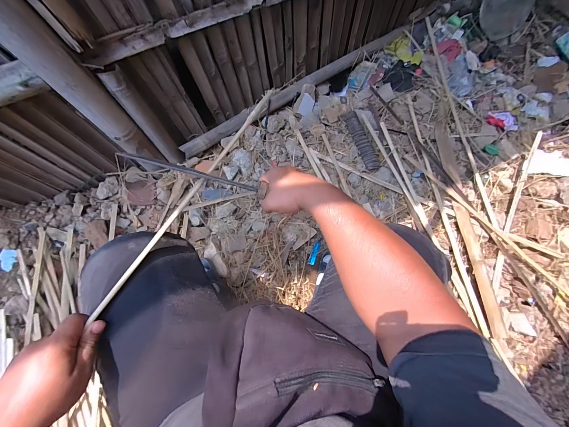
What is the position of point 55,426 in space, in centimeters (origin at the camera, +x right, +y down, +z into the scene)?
(-51.4, 47.9, 56.3)

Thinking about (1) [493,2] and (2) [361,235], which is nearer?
(2) [361,235]

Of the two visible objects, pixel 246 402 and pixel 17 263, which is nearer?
pixel 246 402

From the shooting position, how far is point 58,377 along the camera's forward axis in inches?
10.93

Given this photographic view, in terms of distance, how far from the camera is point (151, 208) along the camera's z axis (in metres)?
0.767

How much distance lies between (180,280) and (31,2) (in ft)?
1.607

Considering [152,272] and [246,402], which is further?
[152,272]

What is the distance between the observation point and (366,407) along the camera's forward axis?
0.903 feet

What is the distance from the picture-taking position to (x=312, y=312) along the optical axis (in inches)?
16.21

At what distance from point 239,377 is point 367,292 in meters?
0.163

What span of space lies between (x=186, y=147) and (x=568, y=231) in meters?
1.131

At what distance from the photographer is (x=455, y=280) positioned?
0.699 meters

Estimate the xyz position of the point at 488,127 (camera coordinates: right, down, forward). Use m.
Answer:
(0.661, -0.278, 0.813)

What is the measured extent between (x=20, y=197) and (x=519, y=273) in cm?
140.3

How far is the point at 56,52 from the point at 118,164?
13.20 inches

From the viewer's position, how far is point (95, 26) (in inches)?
19.00

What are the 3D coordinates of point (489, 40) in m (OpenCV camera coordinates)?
(0.763, -0.643, 0.931)

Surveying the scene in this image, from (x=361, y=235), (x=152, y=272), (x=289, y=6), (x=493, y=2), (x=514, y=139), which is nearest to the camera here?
(x=361, y=235)

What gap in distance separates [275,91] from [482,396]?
86.0cm

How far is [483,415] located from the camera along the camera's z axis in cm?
18.6

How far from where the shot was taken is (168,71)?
0.616 metres

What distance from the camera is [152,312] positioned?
1.151 feet

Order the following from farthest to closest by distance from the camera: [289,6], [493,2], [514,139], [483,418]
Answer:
1. [493,2]
2. [514,139]
3. [289,6]
4. [483,418]
